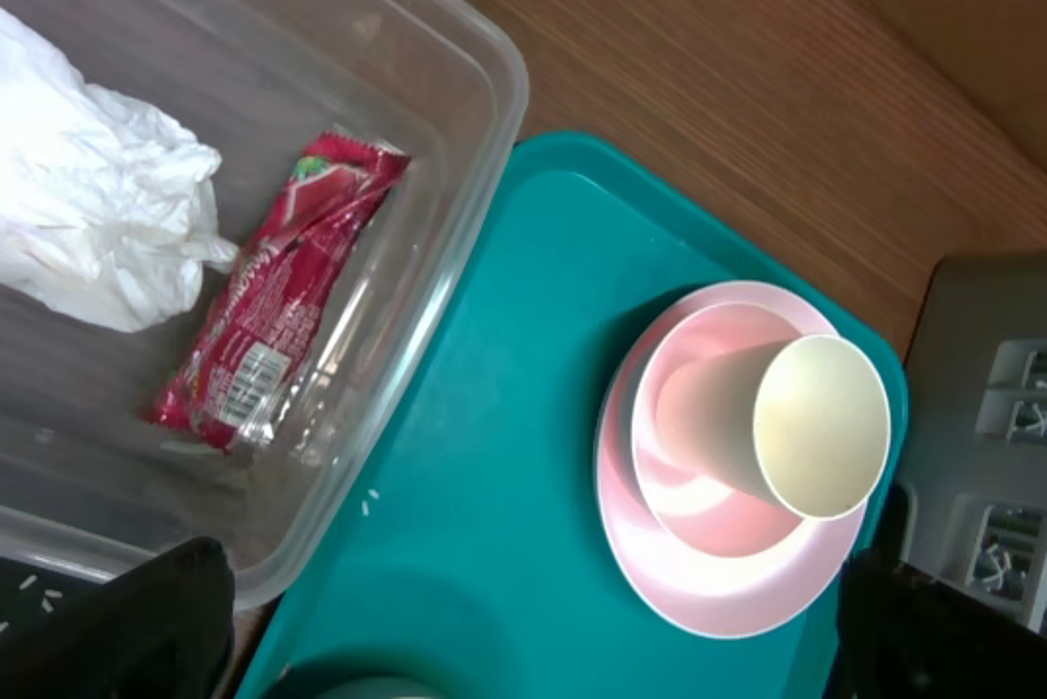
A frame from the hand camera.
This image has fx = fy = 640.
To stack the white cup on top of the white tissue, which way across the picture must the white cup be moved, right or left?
left
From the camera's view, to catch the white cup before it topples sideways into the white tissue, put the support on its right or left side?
left
